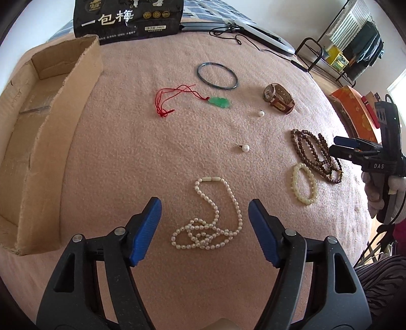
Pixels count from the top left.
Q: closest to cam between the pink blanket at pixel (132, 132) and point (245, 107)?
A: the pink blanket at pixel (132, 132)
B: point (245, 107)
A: A
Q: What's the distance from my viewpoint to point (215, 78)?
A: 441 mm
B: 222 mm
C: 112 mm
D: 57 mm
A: B
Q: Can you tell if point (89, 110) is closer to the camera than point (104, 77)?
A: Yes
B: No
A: A
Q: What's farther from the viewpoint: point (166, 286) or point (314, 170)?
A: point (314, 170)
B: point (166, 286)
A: A
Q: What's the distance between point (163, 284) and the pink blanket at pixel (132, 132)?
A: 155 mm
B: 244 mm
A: A
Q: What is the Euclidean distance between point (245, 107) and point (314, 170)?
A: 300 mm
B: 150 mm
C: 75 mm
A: B
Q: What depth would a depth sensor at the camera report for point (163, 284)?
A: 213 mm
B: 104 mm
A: B
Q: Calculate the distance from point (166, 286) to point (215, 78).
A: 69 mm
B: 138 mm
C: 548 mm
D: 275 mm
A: D
